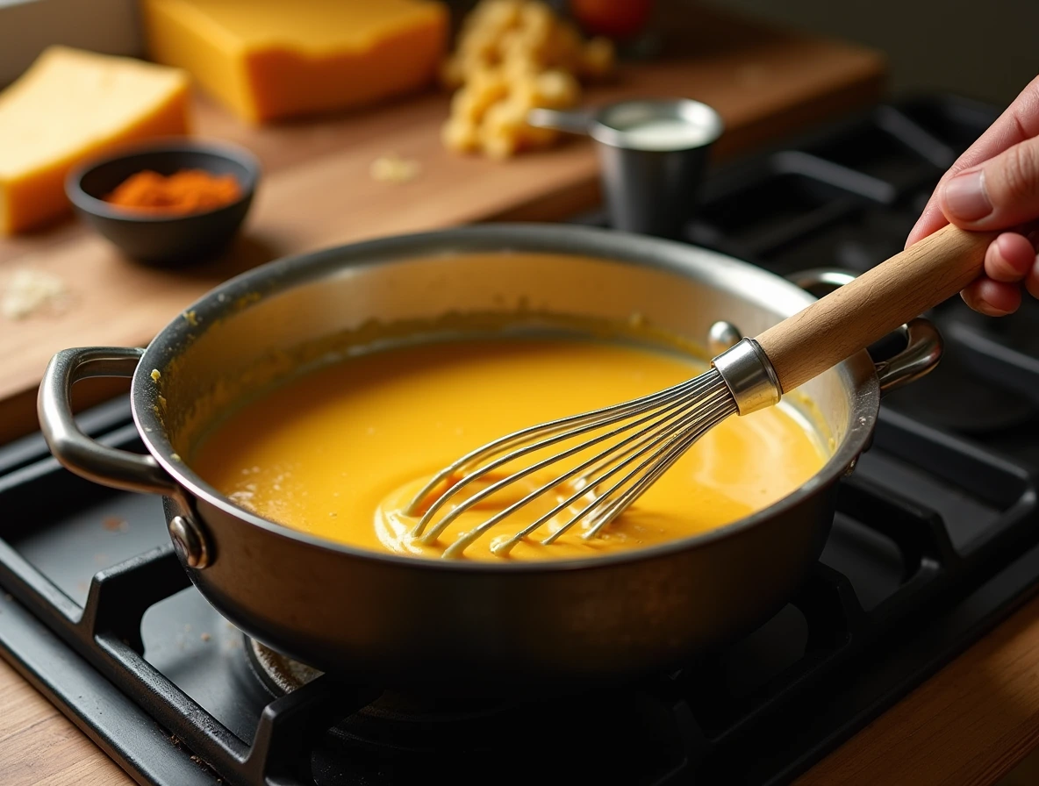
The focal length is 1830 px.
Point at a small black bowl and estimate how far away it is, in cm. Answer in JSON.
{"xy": [163, 228], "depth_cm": 77.1}
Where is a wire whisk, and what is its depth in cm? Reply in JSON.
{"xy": [688, 405], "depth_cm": 57.2}
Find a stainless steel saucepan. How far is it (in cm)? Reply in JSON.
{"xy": [433, 592], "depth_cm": 49.7}
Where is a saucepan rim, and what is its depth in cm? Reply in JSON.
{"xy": [495, 243], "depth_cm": 68.2}
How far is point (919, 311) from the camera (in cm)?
56.1
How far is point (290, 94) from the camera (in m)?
0.940
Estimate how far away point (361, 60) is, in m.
0.948
